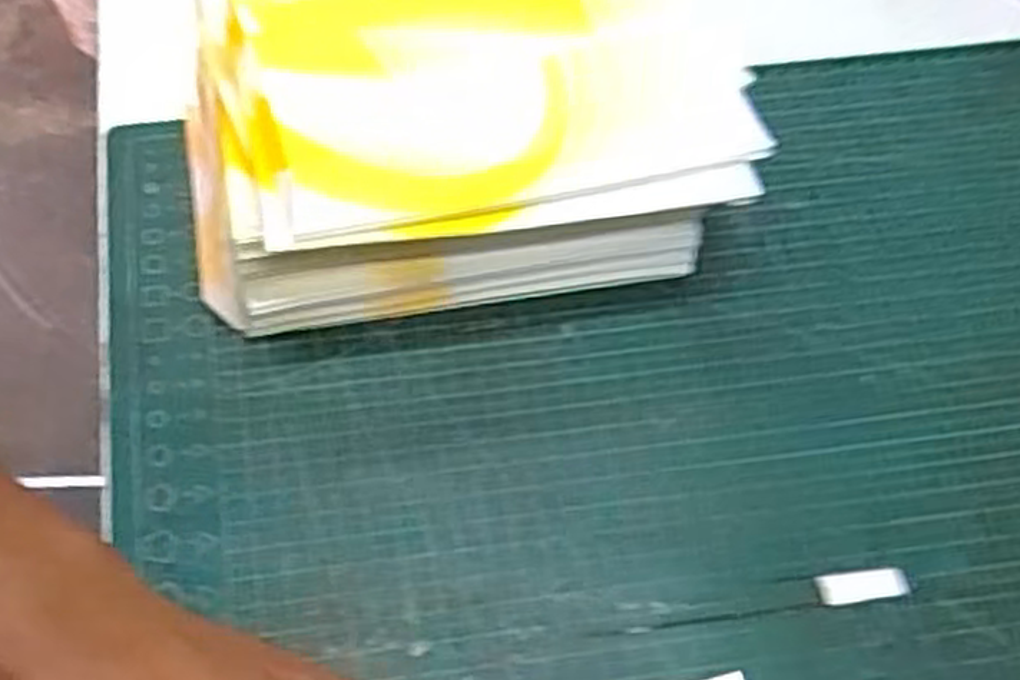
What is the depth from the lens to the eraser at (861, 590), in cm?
36.0
